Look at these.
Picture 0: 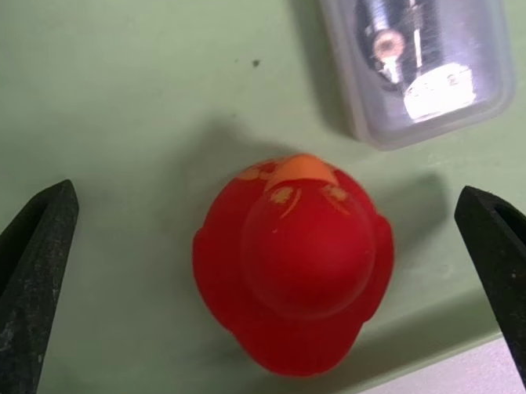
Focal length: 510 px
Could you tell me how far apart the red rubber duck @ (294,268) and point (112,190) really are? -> Just about 0.056 m.
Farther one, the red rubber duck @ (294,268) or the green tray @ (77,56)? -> Farther: the green tray
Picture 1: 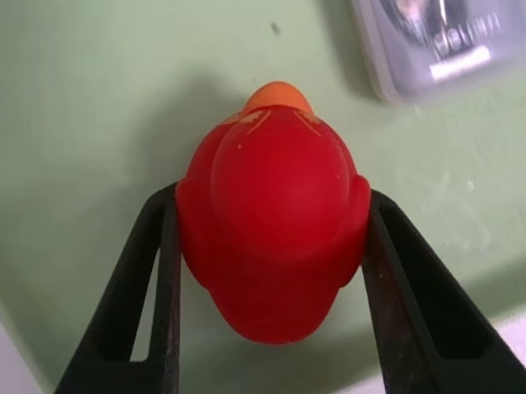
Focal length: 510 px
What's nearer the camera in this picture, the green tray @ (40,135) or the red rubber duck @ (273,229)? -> The red rubber duck is closer to the camera.
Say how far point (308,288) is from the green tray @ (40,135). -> About 0.076 m apart.
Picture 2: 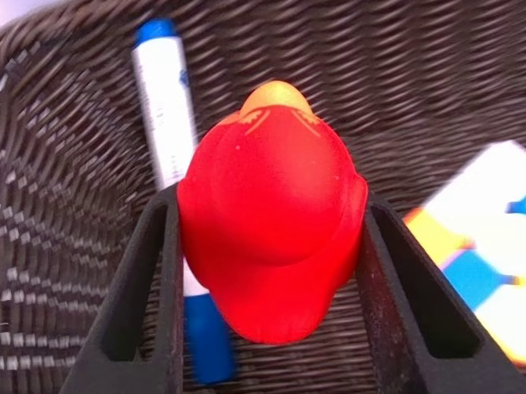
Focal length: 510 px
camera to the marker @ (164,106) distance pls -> Close to 0.186 m.
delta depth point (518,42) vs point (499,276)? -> 0.067 m behind.
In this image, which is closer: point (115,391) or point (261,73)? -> Point (115,391) is nearer.
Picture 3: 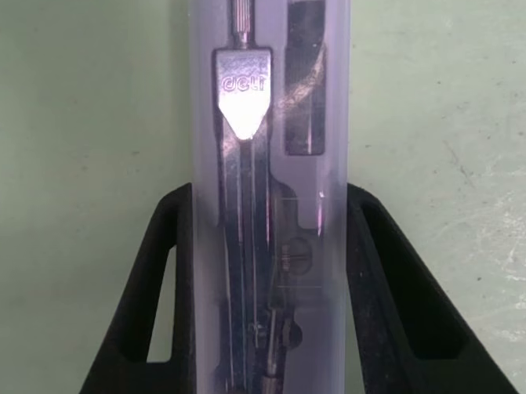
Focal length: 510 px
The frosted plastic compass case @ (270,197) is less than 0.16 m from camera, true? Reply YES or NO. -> YES
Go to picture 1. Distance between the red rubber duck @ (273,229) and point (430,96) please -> Best guess: 0.055 m.
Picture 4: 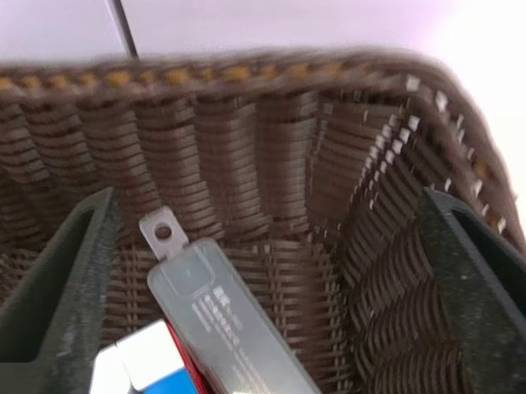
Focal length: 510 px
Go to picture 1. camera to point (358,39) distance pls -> Around 0.127 m.
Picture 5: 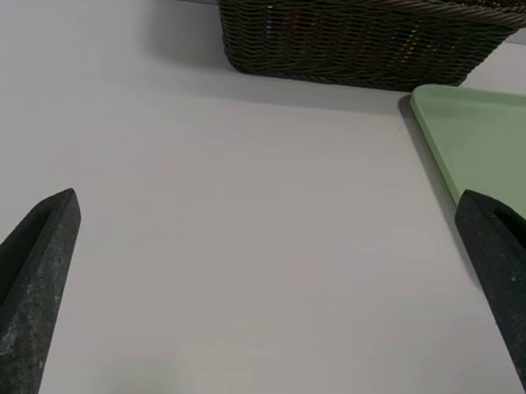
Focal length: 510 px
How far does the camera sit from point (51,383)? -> Close to 0.237 m.
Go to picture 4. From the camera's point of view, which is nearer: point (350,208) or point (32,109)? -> Point (32,109) is closer to the camera.
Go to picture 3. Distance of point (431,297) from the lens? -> It's 0.088 m away.
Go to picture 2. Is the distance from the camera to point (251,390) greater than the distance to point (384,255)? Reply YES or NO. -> YES
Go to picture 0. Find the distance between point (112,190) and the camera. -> Point (112,190) sits about 0.122 m away.
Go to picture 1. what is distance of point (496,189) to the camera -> Maybe 0.136 m.
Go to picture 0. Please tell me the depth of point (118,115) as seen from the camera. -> About 0.118 m from the camera.
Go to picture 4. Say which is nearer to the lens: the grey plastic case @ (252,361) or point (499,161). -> Point (499,161), by the look of it.
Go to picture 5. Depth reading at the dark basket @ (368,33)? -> Its depth is about 0.453 m.
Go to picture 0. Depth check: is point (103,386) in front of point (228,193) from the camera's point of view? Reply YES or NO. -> NO
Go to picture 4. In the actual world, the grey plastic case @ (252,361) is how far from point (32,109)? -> Just about 0.128 m.
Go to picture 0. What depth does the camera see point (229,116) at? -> 0.122 m.
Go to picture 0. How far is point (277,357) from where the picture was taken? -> Roughly 0.115 m.
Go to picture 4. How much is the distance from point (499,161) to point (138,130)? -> About 0.125 m apart.
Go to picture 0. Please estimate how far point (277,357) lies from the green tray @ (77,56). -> ~0.082 m
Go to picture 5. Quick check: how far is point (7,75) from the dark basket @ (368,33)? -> Approximately 0.319 m.
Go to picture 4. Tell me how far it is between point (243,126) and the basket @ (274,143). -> The distance is about 0.015 m.
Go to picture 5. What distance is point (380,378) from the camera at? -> Depth: 0.273 m.
